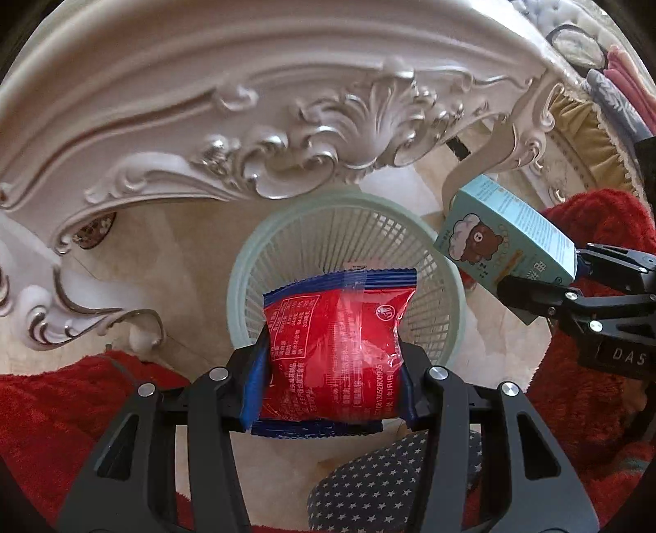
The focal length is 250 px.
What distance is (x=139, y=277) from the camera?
1.414 feet

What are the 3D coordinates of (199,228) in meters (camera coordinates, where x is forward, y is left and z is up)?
(0.490, 0.276, 0.079)

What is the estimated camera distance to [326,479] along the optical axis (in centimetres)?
25.9

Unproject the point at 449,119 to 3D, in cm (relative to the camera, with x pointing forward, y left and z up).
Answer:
(20.2, -12.4, 14.8)

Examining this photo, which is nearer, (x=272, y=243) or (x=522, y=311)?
(x=522, y=311)

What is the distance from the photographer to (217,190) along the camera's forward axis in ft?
0.552

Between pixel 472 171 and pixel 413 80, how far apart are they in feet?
1.177

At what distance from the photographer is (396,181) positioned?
0.596 metres

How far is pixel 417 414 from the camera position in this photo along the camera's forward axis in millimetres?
59

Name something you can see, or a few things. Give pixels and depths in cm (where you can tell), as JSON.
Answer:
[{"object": "red snack packet", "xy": [336, 349], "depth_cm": 8.2}, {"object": "pale mesh bin", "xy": [286, 230]}]

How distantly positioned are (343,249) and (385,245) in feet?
0.199

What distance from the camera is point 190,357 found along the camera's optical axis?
1.306 feet

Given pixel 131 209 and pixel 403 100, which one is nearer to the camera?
pixel 403 100

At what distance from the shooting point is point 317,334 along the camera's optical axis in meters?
0.086

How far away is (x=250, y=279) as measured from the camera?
245mm

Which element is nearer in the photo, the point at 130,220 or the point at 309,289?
the point at 309,289

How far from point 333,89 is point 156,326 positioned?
1.370 feet

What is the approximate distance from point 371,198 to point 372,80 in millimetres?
161
